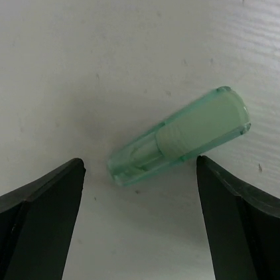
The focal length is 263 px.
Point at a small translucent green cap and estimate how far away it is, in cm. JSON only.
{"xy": [180, 137], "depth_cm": 15.0}
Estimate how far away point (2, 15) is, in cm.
16.3
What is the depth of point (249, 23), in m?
0.13
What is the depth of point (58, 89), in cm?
16.2
